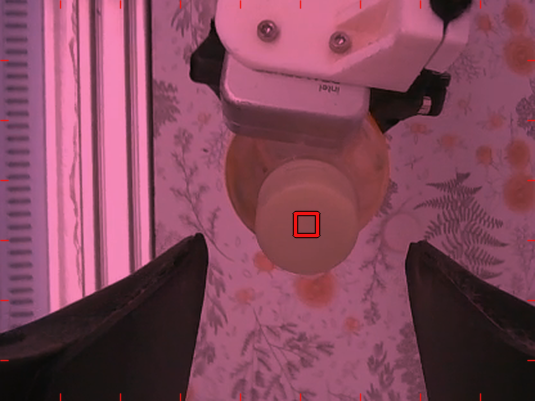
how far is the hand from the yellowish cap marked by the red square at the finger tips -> roughly 1.0 cm
